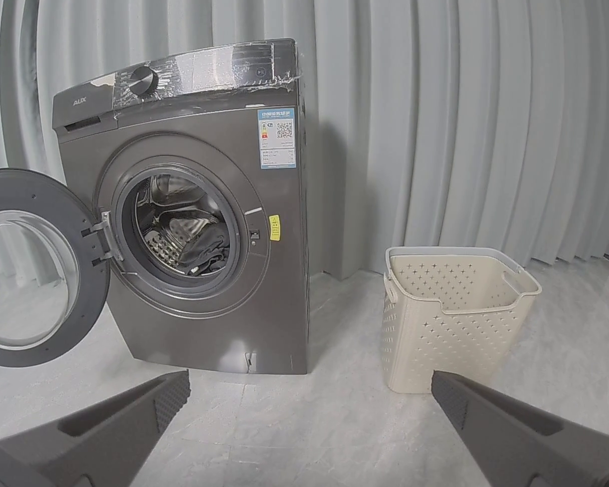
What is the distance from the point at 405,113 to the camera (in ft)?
3.02

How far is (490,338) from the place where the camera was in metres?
0.54

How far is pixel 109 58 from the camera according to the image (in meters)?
0.79

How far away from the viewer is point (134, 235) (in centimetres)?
59.6

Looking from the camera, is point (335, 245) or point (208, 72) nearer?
point (208, 72)

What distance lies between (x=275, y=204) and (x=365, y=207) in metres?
0.72

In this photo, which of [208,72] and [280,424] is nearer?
[208,72]

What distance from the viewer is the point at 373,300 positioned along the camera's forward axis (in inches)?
41.97

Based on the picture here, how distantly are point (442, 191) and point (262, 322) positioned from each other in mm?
919

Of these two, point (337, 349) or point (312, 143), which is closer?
point (337, 349)

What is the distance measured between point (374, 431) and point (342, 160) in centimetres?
91.6

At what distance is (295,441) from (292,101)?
2.458 feet

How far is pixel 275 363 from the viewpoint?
69.9cm

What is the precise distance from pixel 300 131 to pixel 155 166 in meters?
0.31

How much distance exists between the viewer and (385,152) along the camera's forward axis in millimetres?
1016

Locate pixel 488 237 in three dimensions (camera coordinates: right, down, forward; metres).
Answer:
(0.928, -0.032, 1.139)

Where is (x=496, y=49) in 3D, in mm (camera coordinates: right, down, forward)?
(806, -815, 771)

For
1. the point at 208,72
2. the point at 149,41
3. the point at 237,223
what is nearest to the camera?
the point at 208,72

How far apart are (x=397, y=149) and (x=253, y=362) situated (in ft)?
3.10

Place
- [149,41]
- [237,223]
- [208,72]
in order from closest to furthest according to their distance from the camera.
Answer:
[208,72] → [237,223] → [149,41]

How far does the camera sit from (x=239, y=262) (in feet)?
1.87

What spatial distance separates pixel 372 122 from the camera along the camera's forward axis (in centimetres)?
98.6

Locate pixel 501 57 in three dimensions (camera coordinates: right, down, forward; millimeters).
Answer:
(849, -801, 796)
